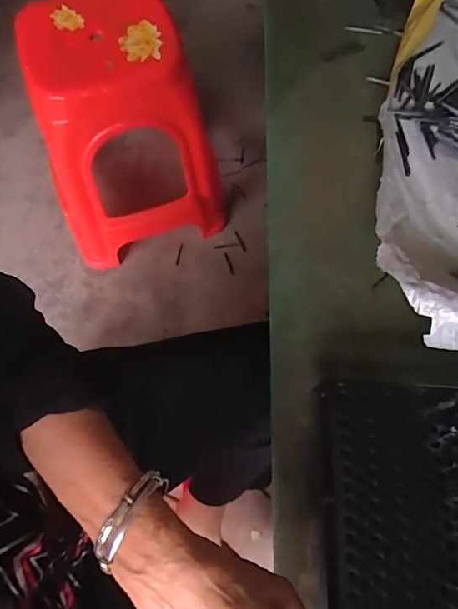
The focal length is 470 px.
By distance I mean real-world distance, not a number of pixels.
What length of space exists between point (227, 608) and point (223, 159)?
1.229 m

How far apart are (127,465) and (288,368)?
0.680 feet

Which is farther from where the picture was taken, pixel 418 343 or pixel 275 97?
pixel 275 97

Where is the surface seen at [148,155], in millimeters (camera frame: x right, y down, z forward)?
(-245, -452, 1411)

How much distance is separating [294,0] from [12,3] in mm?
1409

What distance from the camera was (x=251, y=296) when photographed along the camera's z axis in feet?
3.862

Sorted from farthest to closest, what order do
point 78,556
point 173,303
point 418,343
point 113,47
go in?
point 173,303, point 113,47, point 418,343, point 78,556

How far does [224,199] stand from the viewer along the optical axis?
1316 millimetres

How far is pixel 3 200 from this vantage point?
1415 millimetres

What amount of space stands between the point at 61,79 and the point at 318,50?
47.0cm

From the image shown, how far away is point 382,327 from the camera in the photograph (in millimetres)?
463

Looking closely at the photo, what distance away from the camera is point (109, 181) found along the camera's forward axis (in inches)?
56.37

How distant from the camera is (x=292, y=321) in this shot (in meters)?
0.484

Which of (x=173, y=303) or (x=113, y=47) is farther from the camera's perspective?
(x=173, y=303)

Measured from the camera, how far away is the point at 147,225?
3.639 ft

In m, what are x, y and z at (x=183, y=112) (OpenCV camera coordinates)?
(-0.089, -0.372, 0.902)

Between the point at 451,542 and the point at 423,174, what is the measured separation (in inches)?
15.36

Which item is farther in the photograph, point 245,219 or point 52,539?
point 245,219

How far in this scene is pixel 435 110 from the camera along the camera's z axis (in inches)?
22.49

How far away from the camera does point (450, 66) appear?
60.8 cm

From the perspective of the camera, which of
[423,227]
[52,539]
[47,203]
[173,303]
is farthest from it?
[47,203]

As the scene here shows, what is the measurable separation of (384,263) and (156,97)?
2.041 ft

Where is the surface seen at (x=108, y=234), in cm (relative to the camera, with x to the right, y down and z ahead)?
(-28.7, -16.7, 111.0)
